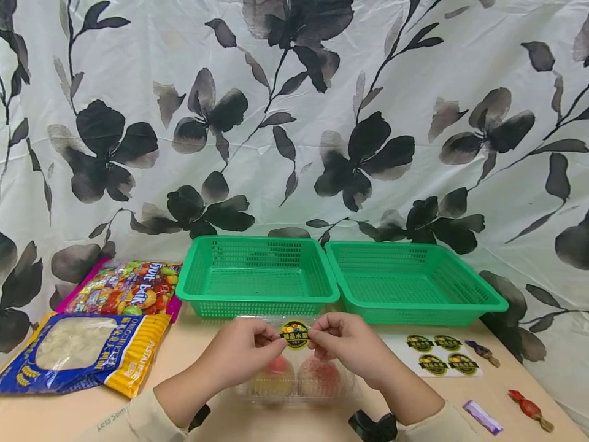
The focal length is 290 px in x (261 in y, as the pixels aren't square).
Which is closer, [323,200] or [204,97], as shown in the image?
[204,97]

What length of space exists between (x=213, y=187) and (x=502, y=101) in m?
0.647

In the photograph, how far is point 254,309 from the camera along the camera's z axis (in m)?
0.613

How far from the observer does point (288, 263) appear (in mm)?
831

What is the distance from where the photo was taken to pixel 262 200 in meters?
0.726

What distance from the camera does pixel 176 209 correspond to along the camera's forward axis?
68.2cm

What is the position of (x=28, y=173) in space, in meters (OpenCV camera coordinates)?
(-0.448, -0.089, 0.432)

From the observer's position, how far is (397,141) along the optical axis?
0.678 metres

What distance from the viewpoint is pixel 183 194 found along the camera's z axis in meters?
0.660

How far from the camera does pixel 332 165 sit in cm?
68.9

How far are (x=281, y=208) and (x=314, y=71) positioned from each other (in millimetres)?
344

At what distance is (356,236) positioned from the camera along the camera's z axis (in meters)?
0.833

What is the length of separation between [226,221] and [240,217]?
4.0 cm

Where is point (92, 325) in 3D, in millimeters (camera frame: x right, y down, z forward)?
(-408, 236, 536)

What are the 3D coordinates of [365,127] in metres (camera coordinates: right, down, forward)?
(0.152, -0.227, 0.652)

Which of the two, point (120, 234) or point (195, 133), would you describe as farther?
point (120, 234)

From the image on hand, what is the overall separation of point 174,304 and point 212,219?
249mm

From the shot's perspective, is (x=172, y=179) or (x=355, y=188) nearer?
(x=172, y=179)

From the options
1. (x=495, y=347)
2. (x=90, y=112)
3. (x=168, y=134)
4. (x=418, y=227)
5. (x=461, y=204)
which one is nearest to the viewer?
(x=90, y=112)

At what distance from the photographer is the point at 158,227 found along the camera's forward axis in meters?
0.706

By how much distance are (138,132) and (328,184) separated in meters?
0.460

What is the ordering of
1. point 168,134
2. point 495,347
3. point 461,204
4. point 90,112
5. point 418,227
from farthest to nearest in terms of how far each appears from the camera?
point 418,227
point 461,204
point 495,347
point 168,134
point 90,112

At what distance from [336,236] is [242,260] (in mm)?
275
